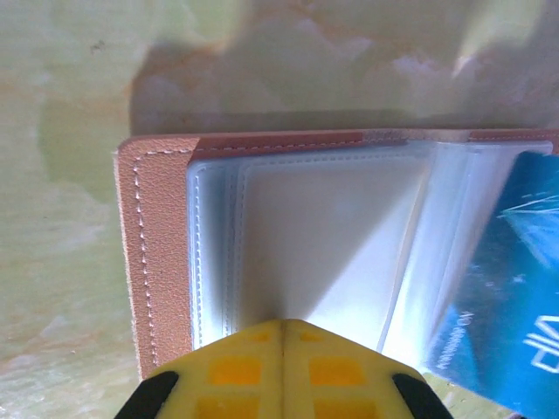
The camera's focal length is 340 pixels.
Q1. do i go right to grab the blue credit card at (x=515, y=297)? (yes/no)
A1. yes

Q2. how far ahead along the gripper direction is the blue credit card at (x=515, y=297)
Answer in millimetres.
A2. 13 mm

